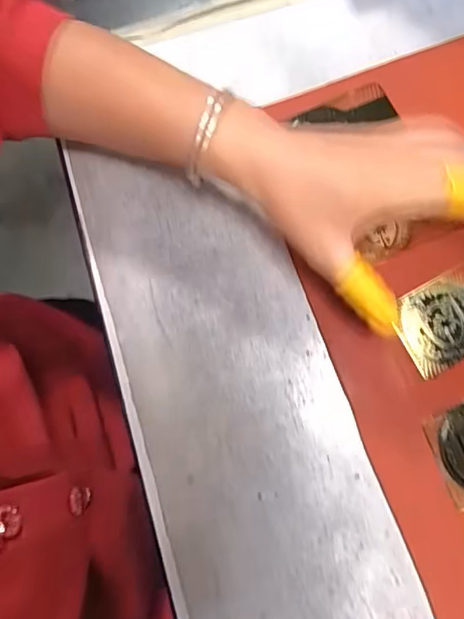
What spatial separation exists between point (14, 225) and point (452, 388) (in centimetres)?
118.2

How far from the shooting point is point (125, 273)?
348 mm

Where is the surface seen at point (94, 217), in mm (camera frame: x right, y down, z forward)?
(-93, -65, 358)

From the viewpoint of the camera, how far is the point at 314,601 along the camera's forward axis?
1.017 ft

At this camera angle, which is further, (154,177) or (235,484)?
(154,177)

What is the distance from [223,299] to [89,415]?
139mm

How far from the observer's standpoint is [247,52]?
0.366m

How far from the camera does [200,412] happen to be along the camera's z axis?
0.330 metres

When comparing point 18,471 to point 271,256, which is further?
point 271,256

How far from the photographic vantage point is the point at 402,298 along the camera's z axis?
31.3 cm

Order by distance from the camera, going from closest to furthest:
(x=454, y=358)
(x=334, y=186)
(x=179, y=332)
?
(x=334, y=186)
(x=454, y=358)
(x=179, y=332)

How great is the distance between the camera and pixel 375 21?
1.148ft

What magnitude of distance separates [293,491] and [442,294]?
14.5 cm

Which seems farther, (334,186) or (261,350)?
(261,350)

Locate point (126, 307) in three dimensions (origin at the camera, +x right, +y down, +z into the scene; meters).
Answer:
(-0.065, -0.005, 0.344)

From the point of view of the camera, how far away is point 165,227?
352 millimetres

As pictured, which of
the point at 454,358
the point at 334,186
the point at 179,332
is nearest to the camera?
the point at 334,186

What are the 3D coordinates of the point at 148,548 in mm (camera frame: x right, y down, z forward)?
(-52, 155, 404)

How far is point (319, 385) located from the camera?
325 mm

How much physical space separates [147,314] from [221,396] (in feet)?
0.230

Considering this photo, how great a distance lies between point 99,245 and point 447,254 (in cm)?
23.3

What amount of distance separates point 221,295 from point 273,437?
9.0 cm

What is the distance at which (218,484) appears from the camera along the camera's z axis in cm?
32.2
